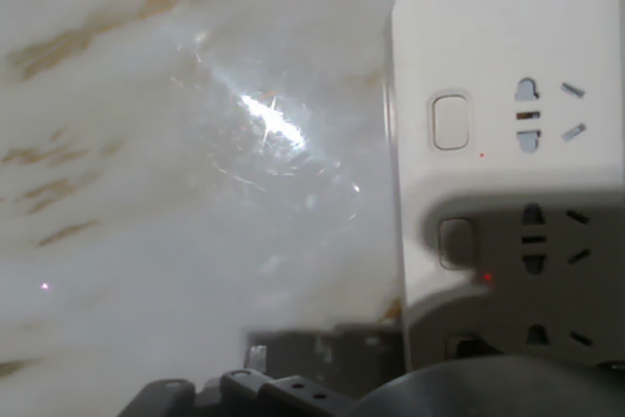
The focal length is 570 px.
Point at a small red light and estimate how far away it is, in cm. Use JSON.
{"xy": [489, 277], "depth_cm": 20.6}
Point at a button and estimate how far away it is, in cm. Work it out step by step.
Pixel: (450, 122)
Edges: (451, 96), (451, 149)
Size in the image = 149 - 96 = 53 px
Physical size: about 1.9 cm
Distance from the camera = focal length * physical size / size in the image = 570 * 1.9 / 53 = 20.4 cm
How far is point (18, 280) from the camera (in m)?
0.258
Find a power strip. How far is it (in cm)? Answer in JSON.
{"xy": [599, 126], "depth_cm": 19.7}
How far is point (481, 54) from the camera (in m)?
0.199
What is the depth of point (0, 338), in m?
0.261
